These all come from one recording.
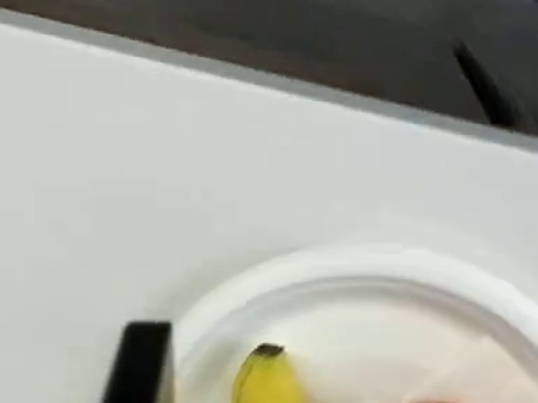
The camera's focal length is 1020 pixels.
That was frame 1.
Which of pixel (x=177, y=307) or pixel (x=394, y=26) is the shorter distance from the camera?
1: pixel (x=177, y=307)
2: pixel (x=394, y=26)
1

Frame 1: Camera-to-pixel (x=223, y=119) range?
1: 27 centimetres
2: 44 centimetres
2

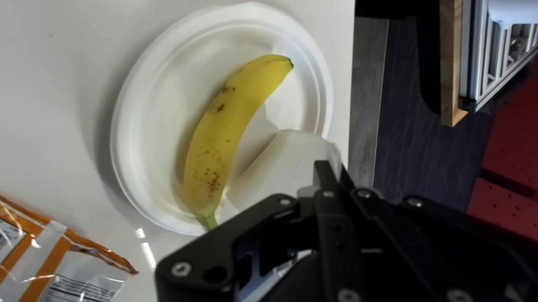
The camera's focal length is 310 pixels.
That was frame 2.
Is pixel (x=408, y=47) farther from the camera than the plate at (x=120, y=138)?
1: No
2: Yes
2

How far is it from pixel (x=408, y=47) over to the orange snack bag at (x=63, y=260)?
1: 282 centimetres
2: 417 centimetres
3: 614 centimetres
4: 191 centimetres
4

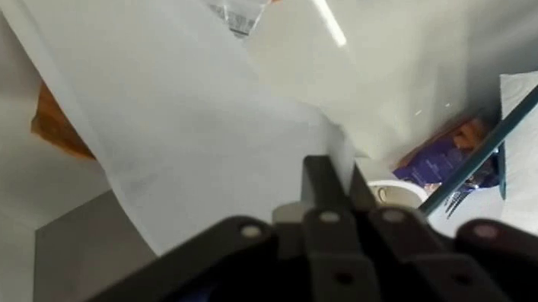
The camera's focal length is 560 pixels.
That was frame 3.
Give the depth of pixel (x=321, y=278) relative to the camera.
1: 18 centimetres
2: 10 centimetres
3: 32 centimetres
2

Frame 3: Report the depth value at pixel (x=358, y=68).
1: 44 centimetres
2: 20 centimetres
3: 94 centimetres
1

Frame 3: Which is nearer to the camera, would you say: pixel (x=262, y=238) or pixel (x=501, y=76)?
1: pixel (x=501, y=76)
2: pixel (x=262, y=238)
2

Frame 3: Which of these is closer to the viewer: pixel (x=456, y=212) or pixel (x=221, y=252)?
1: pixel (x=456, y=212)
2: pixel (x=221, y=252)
2

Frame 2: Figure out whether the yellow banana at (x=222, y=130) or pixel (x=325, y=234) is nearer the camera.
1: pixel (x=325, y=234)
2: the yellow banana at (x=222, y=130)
1

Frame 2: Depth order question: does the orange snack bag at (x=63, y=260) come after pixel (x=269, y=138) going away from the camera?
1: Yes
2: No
2

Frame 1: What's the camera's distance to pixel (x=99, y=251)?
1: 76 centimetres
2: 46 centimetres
2

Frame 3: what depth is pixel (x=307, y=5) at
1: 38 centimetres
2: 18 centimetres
1

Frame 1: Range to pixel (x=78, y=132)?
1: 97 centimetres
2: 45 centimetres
2

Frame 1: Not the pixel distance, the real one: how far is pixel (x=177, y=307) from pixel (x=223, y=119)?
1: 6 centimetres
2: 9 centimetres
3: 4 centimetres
2

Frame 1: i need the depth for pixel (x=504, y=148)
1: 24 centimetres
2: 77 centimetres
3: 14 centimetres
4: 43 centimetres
4

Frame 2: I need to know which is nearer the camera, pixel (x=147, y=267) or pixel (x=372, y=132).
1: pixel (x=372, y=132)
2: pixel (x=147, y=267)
2

